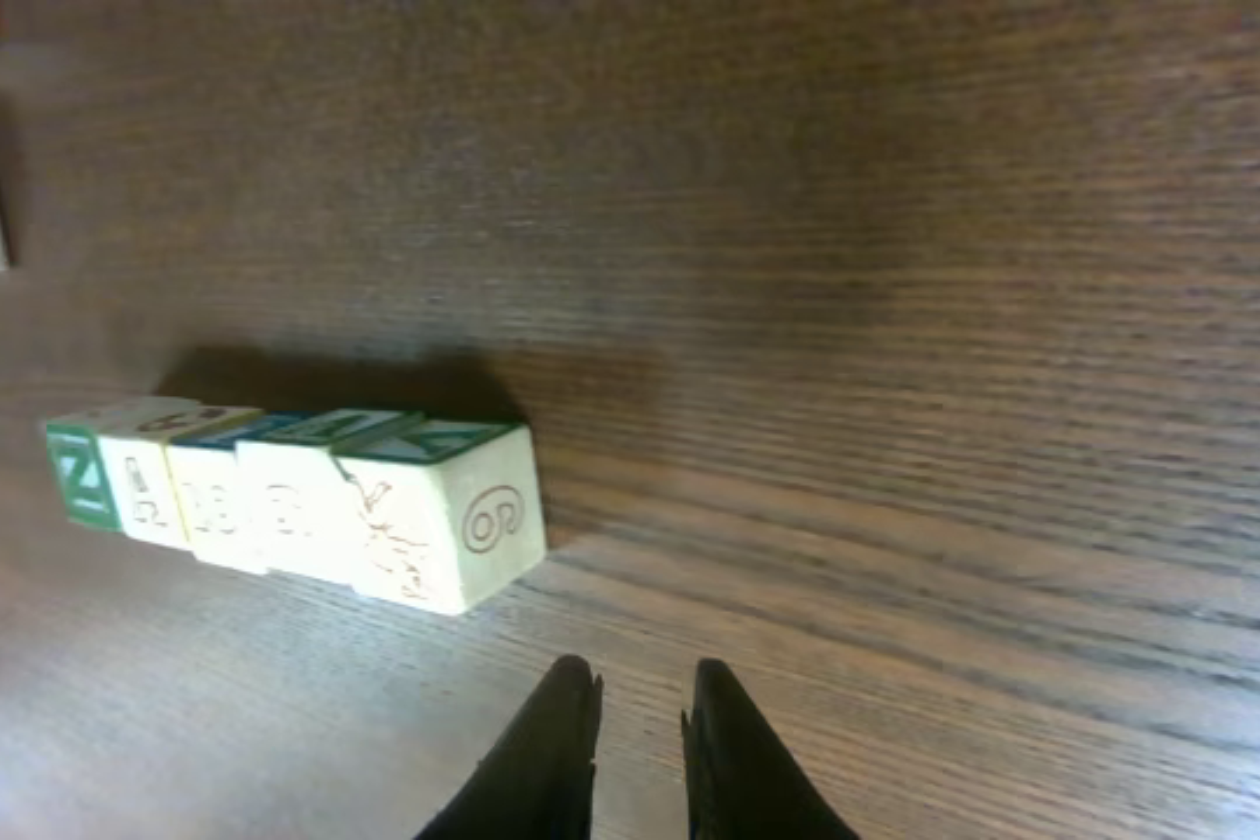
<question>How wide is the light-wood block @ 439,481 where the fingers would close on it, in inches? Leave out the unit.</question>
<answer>1.4</answer>
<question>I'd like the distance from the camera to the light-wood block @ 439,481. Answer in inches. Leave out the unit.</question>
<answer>5.4</answer>
